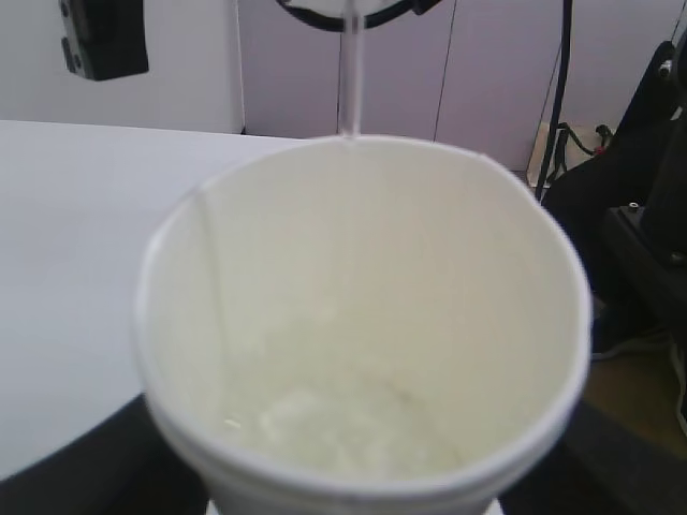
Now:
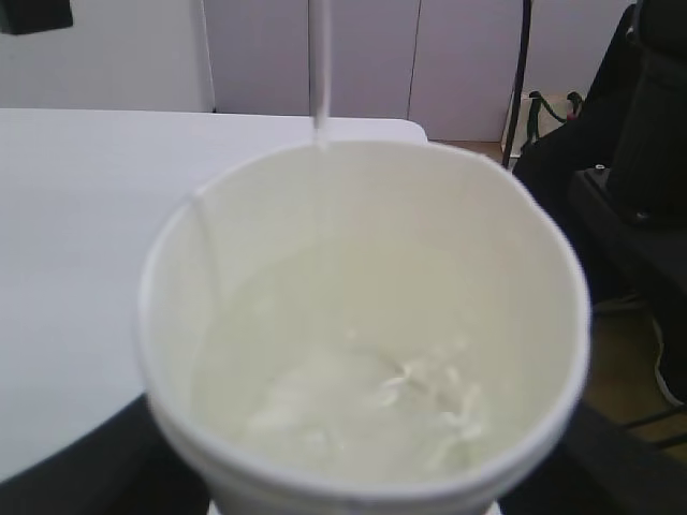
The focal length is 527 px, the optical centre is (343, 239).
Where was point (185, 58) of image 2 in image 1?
[218, 78]
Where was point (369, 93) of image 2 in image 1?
[396, 119]
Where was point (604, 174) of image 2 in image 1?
[639, 212]
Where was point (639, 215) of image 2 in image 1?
[674, 256]
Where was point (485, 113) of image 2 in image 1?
[512, 142]
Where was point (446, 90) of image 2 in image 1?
[473, 118]
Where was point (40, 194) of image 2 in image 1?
[77, 206]
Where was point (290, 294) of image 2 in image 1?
[329, 322]
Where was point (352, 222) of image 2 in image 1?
[394, 254]
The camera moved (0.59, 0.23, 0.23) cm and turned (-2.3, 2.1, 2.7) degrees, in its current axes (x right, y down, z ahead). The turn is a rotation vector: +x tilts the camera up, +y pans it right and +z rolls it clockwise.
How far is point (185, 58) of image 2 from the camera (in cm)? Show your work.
Same point in image 1: (218, 78)
Lens distortion: small
Without the rotation = (218, 78) rotated by (2.3, -2.1, -2.7) degrees = (187, 60)
Parallax in x = 187 - 185 = 2 px, too small to triangulate
Depth by eye ≈ 136.8 cm
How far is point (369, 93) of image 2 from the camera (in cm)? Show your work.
Same point in image 1: (396, 119)
Lens distortion: small
Without the rotation = (396, 119) rotated by (2.3, -2.1, -2.7) degrees = (371, 95)
Parallax in x = 371 - 369 = 2 px, too small to triangulate
Depth by eye ≈ 164.2 cm
